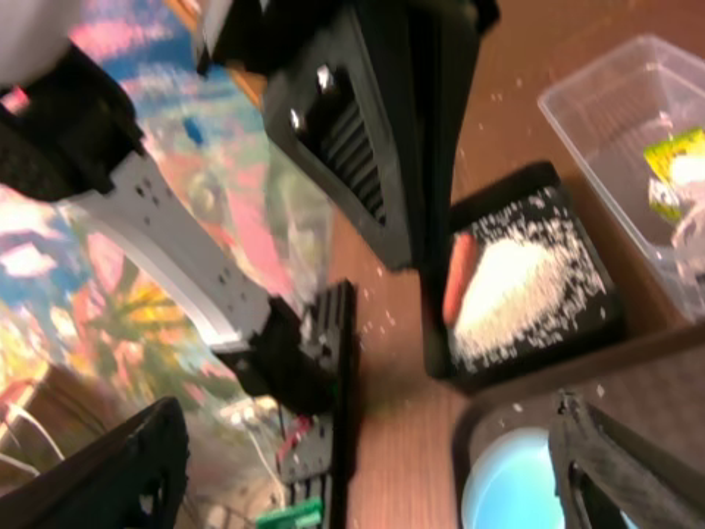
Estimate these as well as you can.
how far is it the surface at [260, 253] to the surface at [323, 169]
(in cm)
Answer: roughly 105 cm
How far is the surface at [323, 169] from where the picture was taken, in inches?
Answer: roughly 6 in
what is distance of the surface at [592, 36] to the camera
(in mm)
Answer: roughly 776 mm
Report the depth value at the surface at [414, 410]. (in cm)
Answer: roughly 49 cm
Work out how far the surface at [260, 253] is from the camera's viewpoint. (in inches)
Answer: roughly 47 in
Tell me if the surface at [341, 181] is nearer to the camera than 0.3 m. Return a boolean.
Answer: true
